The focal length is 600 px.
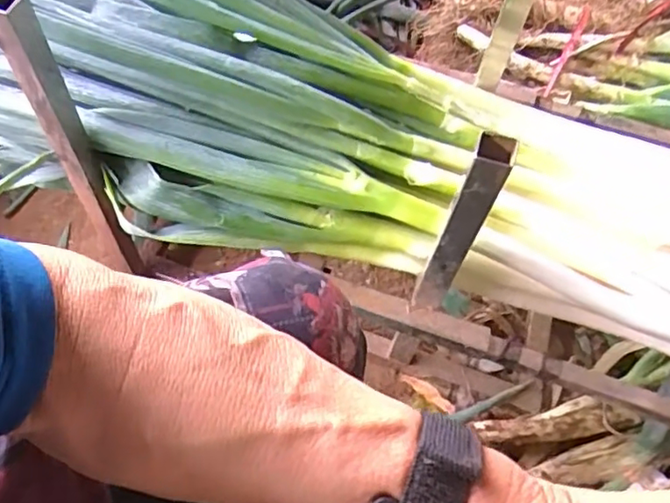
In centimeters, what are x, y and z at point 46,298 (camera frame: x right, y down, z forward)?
(-11.4, 1.9, 22.7)

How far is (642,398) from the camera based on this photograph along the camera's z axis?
1.968 ft

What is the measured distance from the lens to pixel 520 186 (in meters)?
0.577

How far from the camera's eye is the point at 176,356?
23.1 centimetres

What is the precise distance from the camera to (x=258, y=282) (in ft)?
1.002

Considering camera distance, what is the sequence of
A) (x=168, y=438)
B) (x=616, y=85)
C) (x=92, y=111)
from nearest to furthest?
(x=168, y=438), (x=92, y=111), (x=616, y=85)

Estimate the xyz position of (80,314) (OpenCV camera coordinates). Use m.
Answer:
(-0.100, 0.025, 0.227)

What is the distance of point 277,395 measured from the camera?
23.7cm

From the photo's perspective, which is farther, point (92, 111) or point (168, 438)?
point (92, 111)

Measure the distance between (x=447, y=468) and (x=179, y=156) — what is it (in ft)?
1.271

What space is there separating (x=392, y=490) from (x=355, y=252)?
1.226 feet

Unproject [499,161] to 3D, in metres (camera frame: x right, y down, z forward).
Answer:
(0.105, -0.060, 0.406)

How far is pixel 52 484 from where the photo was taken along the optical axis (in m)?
0.273

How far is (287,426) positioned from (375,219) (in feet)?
1.101

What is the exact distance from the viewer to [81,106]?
536mm

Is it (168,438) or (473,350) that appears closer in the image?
(168,438)

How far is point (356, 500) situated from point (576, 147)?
20.89 inches

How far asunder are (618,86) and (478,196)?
530mm

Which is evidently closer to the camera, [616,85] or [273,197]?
[273,197]

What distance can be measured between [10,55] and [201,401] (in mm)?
333

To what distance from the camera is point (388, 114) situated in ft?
1.976

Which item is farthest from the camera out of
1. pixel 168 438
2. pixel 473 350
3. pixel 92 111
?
pixel 473 350

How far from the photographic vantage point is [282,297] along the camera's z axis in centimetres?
30.1
